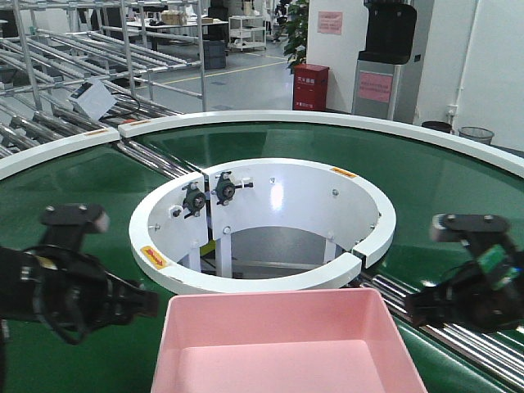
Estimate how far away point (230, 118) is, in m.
1.698
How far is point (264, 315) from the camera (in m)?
0.631
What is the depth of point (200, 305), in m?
0.617
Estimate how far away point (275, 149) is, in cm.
146.1
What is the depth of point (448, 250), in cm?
89.8
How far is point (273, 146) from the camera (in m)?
1.486
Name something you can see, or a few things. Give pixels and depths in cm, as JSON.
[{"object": "mesh waste basket", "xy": [487, 135], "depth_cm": 328.3}, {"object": "white inner conveyor ring", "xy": [173, 223], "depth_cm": 109.2}, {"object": "white control box", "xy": [92, 97], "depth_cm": 187.3}, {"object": "metal roller rack", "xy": [130, 47], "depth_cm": 241.8}, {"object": "grey black standing machine", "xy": [380, 94], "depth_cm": 328.1}]
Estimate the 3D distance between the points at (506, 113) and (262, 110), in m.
2.339
